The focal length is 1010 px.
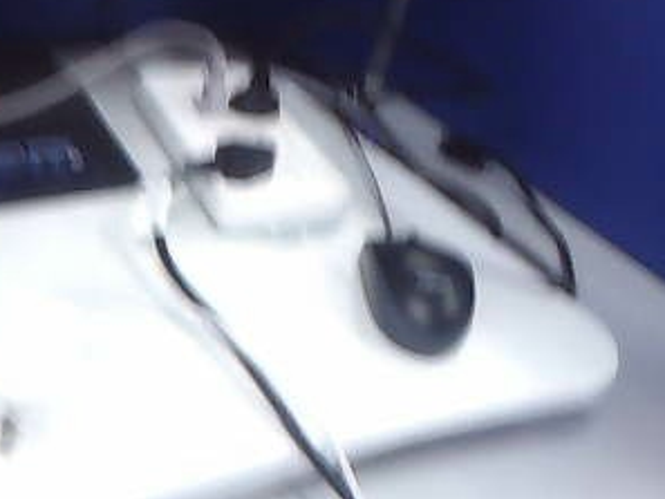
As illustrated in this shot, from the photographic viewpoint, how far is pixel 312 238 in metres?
0.658

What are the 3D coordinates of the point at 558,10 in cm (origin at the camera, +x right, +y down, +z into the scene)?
(18.2, -19.5, 88.7)

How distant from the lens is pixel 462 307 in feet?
1.909

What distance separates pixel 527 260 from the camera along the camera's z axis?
79.6 centimetres

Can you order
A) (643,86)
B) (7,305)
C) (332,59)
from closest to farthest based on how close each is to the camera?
(7,305)
(643,86)
(332,59)

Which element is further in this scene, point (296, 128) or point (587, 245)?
point (587, 245)

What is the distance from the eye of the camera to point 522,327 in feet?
2.068

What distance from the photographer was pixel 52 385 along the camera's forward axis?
43.6 centimetres

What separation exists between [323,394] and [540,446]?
0.551 feet

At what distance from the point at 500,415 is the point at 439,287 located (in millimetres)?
78

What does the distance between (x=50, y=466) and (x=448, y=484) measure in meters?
0.238

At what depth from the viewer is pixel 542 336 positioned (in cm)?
62.9

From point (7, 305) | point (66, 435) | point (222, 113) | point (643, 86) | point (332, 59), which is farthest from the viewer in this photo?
point (332, 59)

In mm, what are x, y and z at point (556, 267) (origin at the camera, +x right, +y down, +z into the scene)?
(173, 15, 826)

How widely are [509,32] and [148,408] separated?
0.571 metres

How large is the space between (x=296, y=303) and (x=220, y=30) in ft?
1.281

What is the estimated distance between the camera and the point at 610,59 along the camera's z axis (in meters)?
0.856

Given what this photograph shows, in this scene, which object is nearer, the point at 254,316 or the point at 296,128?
the point at 254,316

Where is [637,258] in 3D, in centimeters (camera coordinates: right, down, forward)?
(24.3, 0.9, 86.3)

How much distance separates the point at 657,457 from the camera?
2.132 feet

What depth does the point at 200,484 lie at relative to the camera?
0.457 metres

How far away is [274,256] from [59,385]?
21.8 centimetres

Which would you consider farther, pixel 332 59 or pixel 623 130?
pixel 332 59
